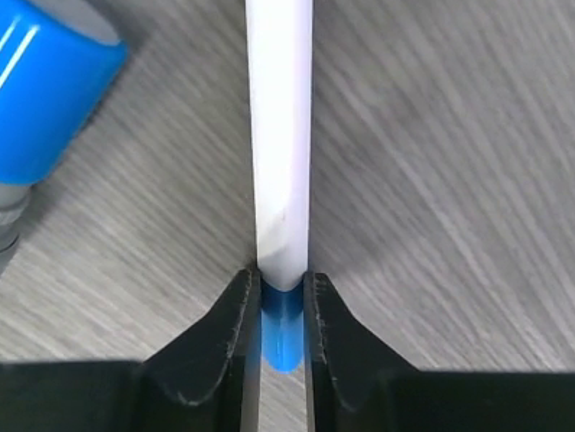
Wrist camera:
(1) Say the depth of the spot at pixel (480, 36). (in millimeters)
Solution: 125 millimeters.
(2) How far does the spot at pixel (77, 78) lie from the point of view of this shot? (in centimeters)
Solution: Close to 9.4 centimeters.
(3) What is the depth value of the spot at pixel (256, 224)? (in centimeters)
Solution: Its depth is about 13.6 centimeters.
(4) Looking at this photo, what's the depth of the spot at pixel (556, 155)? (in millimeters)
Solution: Maybe 144 millimeters.
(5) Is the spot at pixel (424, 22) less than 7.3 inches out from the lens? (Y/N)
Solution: Y
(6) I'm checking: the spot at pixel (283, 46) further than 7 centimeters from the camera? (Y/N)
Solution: Y
